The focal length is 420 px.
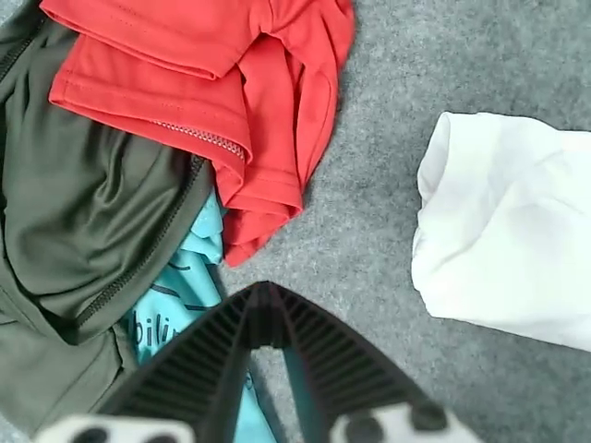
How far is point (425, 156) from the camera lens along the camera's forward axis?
0.243 metres

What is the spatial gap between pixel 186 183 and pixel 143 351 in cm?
10.2

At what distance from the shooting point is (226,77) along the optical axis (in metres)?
0.221

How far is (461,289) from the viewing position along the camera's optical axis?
0.238 m

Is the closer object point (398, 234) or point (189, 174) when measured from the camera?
point (189, 174)

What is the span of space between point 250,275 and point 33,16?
18.9cm

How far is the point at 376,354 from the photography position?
9.5 centimetres

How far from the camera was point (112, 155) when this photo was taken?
22.2 centimetres

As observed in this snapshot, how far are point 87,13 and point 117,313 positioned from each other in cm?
16.0

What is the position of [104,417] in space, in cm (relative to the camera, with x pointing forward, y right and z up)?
(7.5, -3.4, -3.5)

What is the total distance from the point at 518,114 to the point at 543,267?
8.8 cm

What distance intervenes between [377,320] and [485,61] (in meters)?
0.166

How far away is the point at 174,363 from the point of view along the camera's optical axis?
0.092m

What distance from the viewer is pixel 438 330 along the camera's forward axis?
25.1cm

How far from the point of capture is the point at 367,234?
0.831ft

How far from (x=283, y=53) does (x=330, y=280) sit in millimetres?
135

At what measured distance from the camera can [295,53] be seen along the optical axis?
0.237m

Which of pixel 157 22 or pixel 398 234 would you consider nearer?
pixel 157 22

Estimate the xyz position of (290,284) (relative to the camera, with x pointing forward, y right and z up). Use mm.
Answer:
(257, -2, -39)

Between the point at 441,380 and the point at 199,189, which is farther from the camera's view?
the point at 441,380

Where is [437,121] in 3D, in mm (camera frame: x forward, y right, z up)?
(248, 85, 60)
